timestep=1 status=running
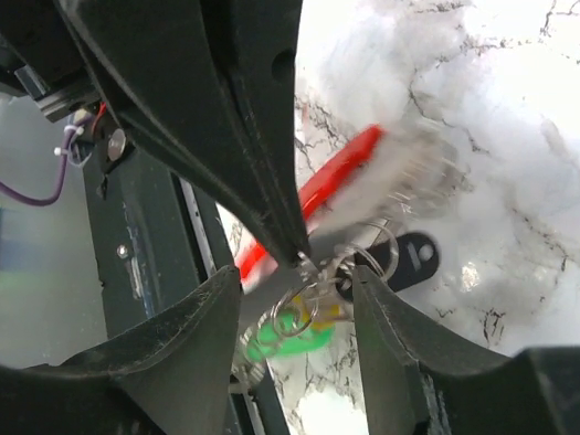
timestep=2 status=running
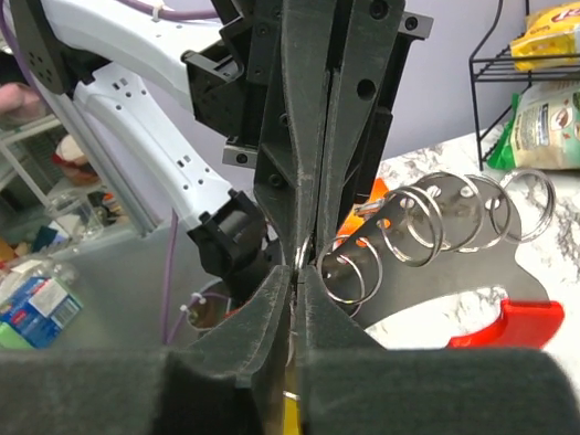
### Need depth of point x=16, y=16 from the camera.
41.8 centimetres, roughly.

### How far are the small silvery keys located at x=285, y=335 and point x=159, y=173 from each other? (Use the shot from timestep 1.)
Roughly 21.6 centimetres.

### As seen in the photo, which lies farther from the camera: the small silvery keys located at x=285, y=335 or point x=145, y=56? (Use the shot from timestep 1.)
It's the small silvery keys located at x=285, y=335.

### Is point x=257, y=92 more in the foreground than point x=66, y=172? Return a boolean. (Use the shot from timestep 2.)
true

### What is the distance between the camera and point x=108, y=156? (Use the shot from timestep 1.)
It's roughly 41.0 centimetres from the lens.

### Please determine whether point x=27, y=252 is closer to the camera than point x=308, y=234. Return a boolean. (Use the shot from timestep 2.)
false

